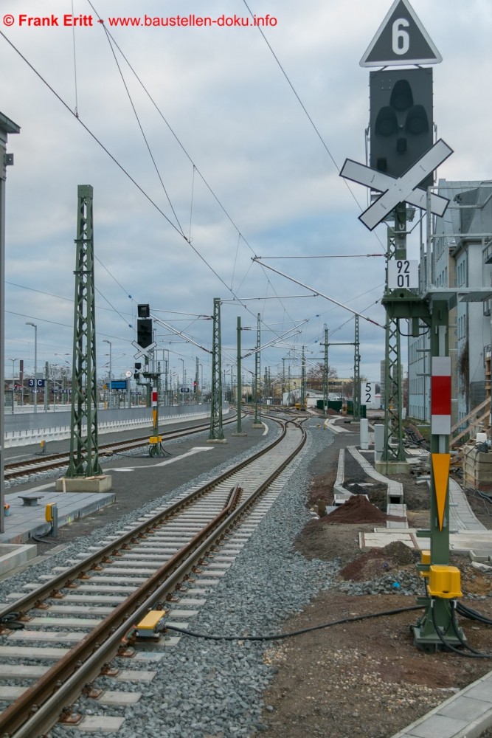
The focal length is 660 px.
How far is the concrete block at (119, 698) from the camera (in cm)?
521.1
